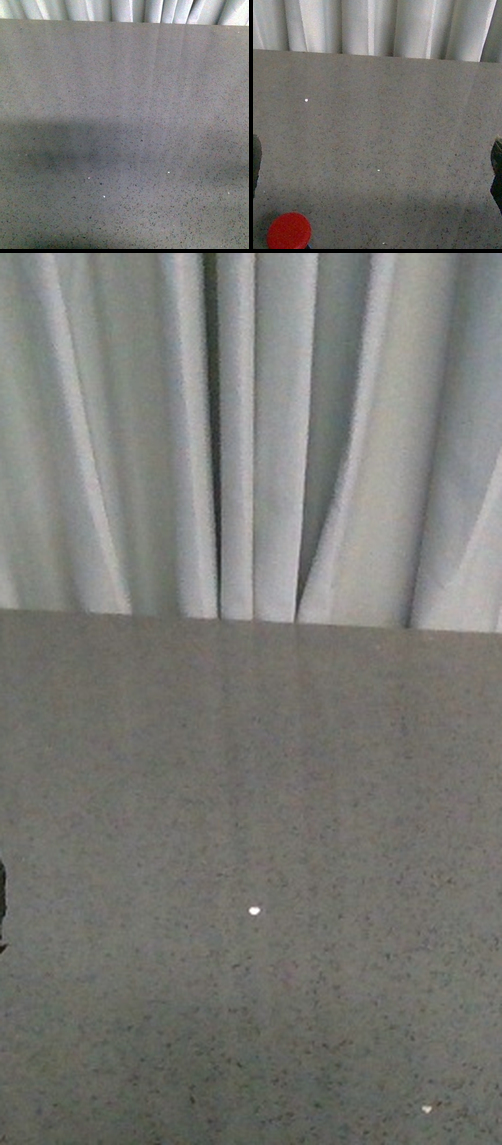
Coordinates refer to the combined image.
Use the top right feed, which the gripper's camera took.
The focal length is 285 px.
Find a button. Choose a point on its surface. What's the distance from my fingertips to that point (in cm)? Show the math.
Where the fingertips would meet: pixel (372, 145), depth: about 10.2 cm
Button: pixel (289, 232), depth: about 25.0 cm
Forward = object depth - fingertip depth = 25.0 - 10.2 = 14.8 cm
Right of the fingertips: about -6.1 cm
Down from the fingertips: about 10.9 cm
Total distance = sqrt(forward^2 + right^2 + down^2) = sqrt(14.8^2 + (-6.1)^2 + 10.9^2) = 19.4 cm
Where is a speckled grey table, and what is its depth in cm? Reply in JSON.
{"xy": [405, 110], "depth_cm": 52.6}
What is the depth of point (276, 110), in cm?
52.6
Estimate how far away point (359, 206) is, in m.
0.352
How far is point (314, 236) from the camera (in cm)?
32.0
